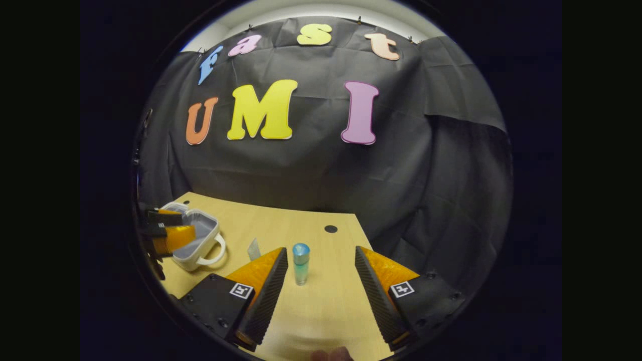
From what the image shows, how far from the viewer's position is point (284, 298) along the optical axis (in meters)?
0.347

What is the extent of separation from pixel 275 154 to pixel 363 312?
787mm

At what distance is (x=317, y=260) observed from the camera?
0.508 meters

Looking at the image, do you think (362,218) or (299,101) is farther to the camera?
(362,218)

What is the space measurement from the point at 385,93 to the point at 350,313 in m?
1.000

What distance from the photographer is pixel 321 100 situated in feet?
2.133

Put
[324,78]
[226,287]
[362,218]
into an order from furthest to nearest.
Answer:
1. [362,218]
2. [324,78]
3. [226,287]

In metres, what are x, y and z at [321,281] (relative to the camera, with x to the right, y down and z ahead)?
(0.010, 0.282, 0.421)

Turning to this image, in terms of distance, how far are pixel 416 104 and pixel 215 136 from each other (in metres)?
1.107

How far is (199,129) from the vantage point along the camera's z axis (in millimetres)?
700

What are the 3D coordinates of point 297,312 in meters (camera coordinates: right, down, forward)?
(-0.051, 0.325, 0.305)

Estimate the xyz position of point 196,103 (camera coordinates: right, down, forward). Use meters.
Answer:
(-0.745, -0.641, 0.634)

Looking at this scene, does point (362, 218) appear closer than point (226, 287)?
No

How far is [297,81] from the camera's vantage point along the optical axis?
0.613 metres

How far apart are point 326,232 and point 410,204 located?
55.0 centimetres

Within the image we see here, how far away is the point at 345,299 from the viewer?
355mm

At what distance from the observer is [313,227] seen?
2.310 feet

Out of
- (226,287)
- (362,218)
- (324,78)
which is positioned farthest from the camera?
(362,218)

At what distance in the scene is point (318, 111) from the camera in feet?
2.206

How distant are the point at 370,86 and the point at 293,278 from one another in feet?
3.134

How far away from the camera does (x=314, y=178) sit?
31.41 inches

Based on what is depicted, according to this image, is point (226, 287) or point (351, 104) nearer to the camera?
point (226, 287)

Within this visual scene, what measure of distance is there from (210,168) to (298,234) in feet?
2.128
